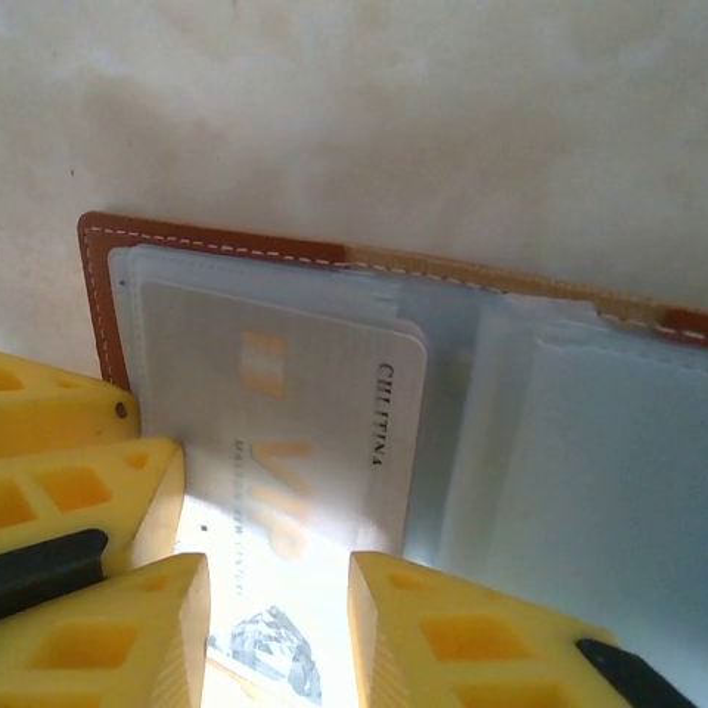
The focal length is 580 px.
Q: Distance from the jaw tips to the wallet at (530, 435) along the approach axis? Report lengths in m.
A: 0.005 m
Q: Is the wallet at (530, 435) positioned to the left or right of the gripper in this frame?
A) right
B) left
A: A
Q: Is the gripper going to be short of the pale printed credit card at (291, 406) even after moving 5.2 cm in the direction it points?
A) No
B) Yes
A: A
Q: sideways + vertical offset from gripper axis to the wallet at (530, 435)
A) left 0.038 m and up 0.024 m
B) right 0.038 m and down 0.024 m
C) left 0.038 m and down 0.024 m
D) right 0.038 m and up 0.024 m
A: D
